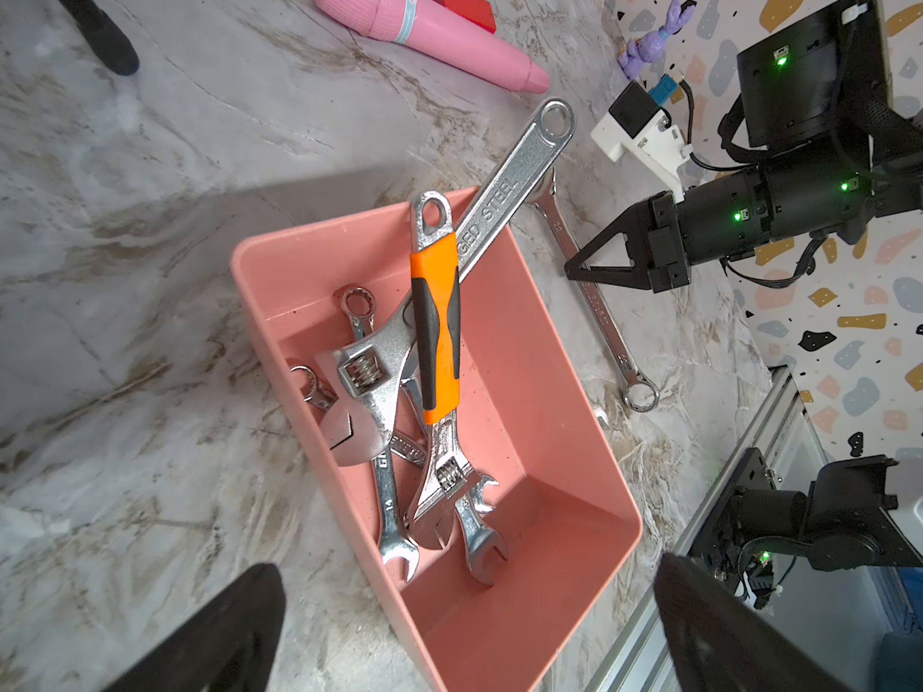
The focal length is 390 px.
Q1. Relative move from jaws to the salmon-pink storage box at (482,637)? Reply in plain English.
A1. 7 mm right, 153 mm down and 72 mm forward, gripper frame.

Q2. Given the gripper's current pointing direction, how far ahead of the fingertips is the long adjustable wrench at (363,367)? Reply in plain English.
A2. Approx. 135 mm.

Q3. How far left or right of the fingertips is the long adjustable wrench at (363,367)? Reply in plain English.
A3. Estimate: 62 mm left.

